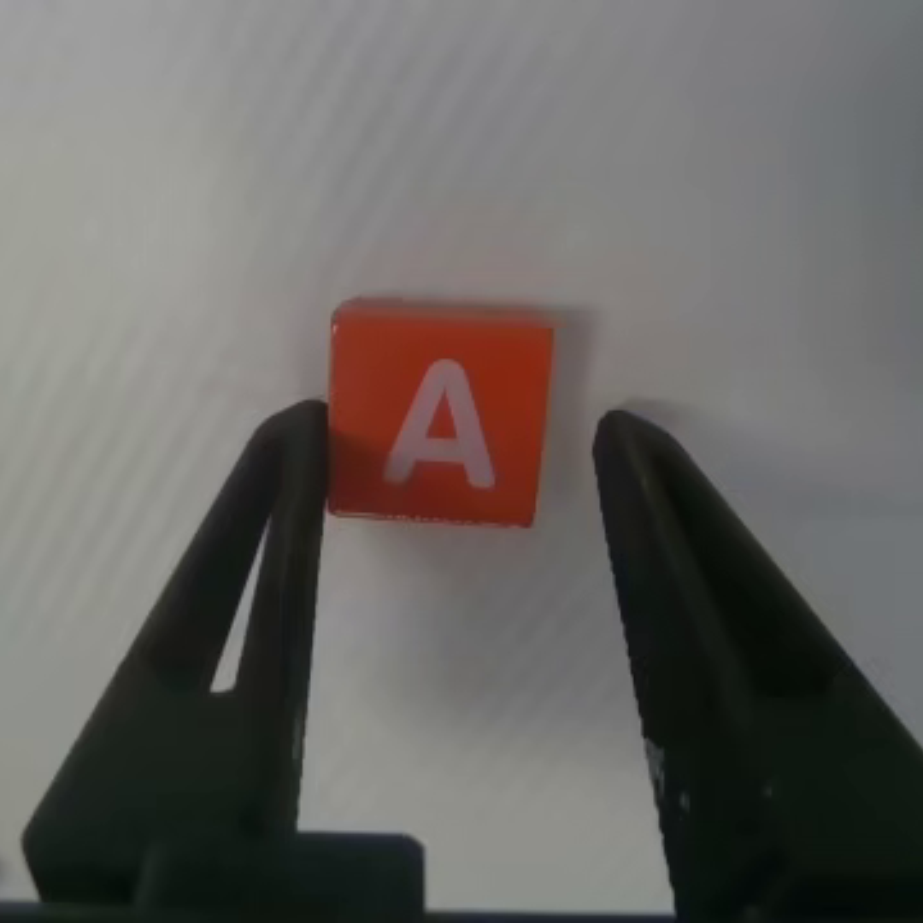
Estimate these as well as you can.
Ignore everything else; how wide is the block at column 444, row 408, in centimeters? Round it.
3 centimeters

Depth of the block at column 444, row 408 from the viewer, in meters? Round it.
0.11 meters

